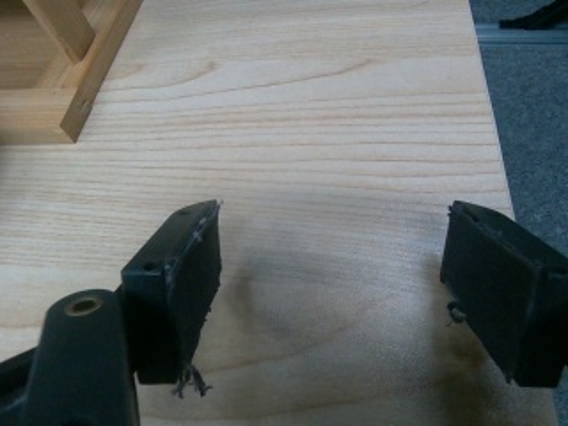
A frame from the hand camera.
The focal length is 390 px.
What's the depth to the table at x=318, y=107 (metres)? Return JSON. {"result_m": 0.144}
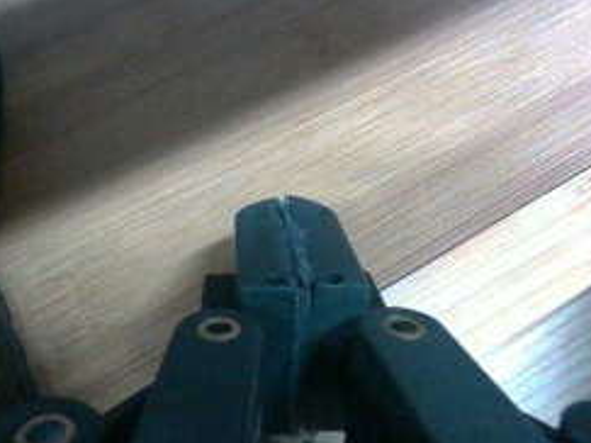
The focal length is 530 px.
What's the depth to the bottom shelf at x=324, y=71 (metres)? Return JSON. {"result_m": 0.152}
